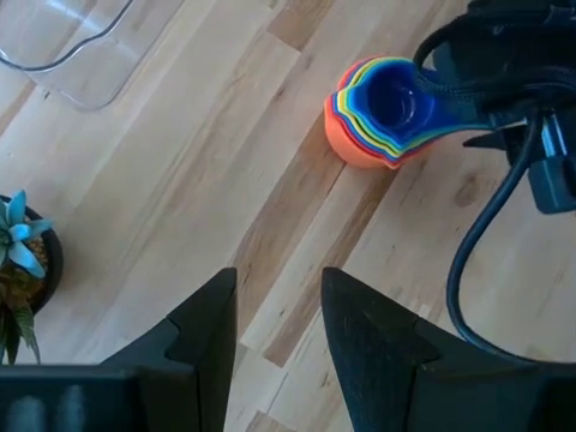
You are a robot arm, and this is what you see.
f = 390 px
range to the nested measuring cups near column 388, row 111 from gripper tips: 9 inches
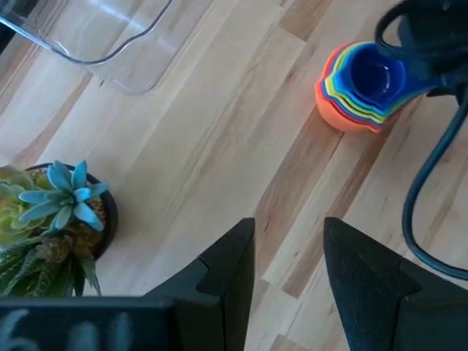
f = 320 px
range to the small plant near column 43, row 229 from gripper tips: 9 inches
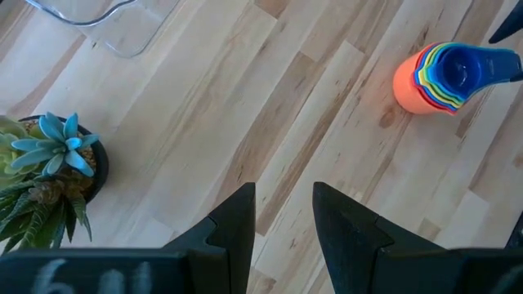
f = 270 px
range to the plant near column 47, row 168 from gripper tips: 8 inches
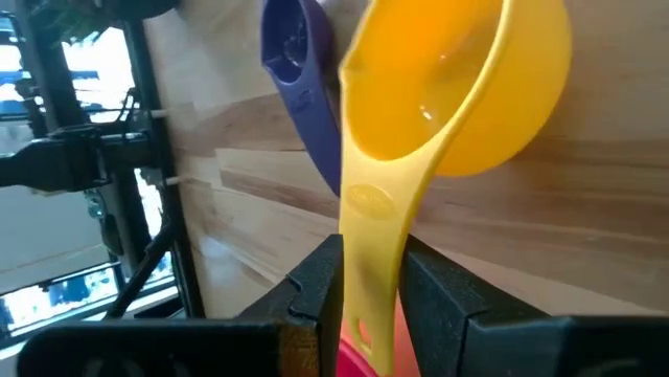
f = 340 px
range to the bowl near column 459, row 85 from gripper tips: 3 inches
